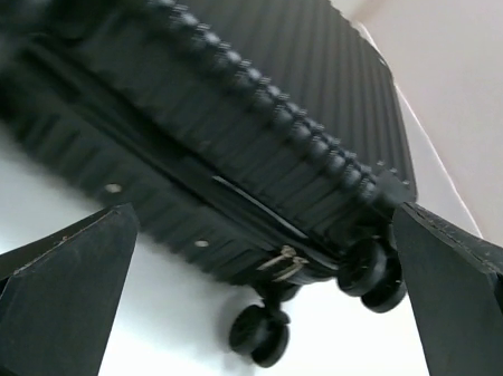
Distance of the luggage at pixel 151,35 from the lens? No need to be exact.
around 30 cm
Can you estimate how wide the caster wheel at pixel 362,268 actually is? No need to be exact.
around 5 cm
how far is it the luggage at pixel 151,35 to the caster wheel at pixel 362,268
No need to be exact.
around 24 cm
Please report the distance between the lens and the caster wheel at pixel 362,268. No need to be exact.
around 35 cm
